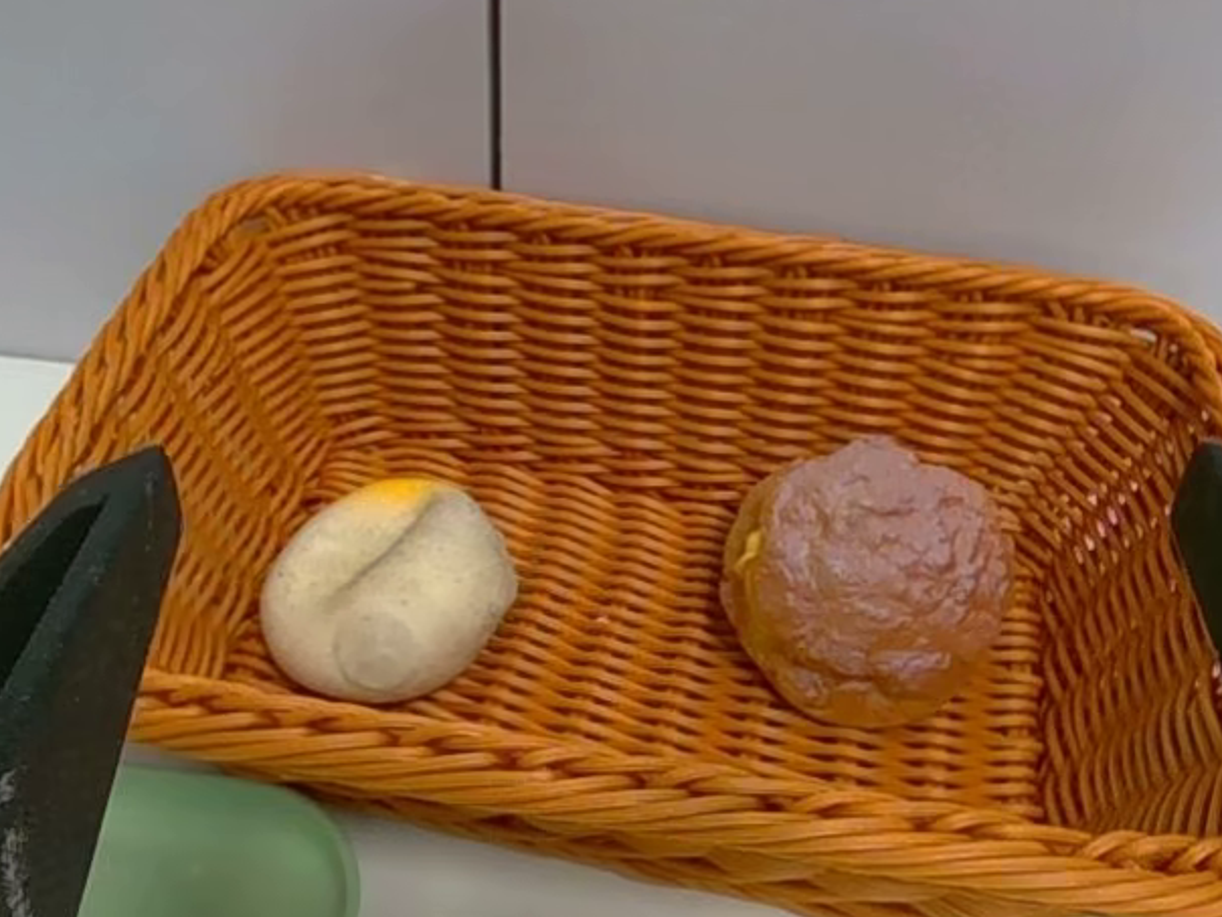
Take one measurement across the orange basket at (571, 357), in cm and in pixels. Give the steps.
Physical span: about 17.9 cm
Edge pixels: (606, 866), (699, 223)
Span in the image = sqrt((699 - 606)^2 + (866 - 223)^2) = 650 px
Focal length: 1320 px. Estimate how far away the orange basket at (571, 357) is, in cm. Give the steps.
Distance = focal length * physical span / span in the image = 1320 * 17.9 / 650 = 36.4 cm
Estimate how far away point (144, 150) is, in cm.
40.1
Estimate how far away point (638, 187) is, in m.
0.39
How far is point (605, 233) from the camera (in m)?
0.38
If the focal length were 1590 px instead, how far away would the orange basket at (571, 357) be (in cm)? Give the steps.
Distance = focal length * physical span / span in the image = 1590 * 17.9 / 650 = 43.8 cm
